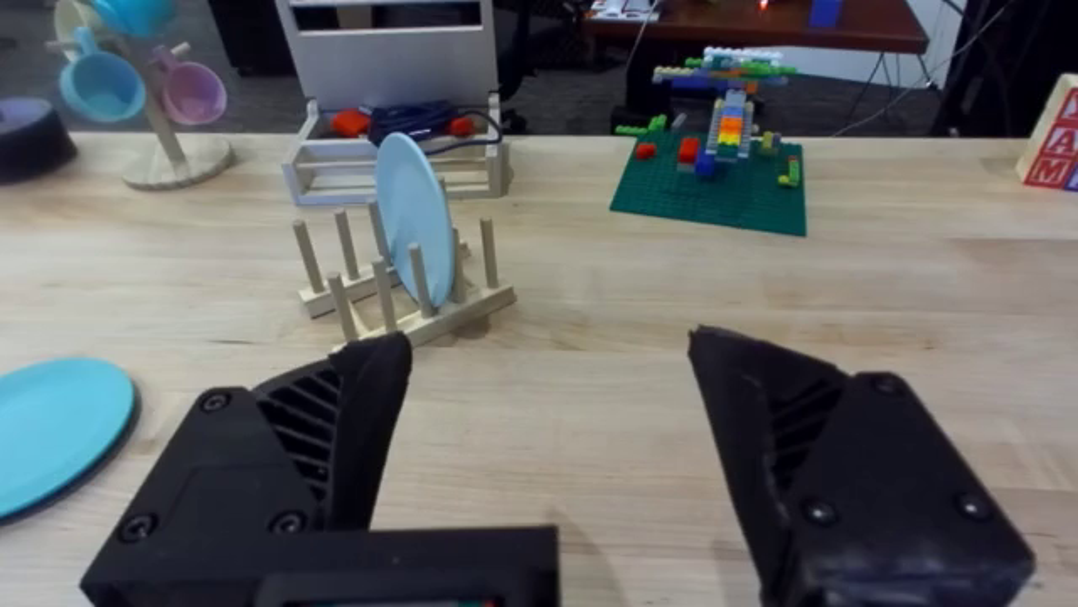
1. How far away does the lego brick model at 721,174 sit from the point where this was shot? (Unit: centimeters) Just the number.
56.3
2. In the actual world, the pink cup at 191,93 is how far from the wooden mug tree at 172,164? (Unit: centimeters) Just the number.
7.0
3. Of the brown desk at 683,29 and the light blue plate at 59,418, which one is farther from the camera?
brown desk
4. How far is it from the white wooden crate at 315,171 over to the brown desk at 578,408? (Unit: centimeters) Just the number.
33.8
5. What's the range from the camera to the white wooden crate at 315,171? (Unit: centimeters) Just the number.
54.6
